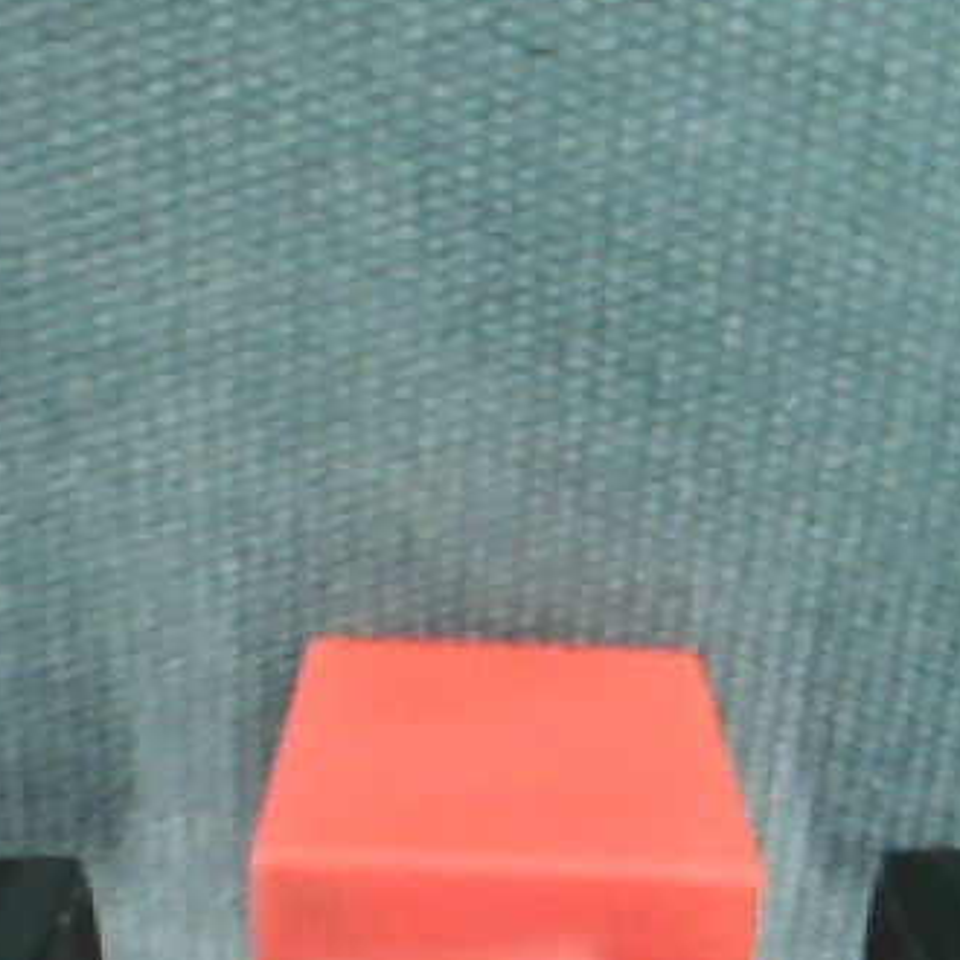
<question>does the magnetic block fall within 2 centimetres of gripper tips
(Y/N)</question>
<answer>N.</answer>
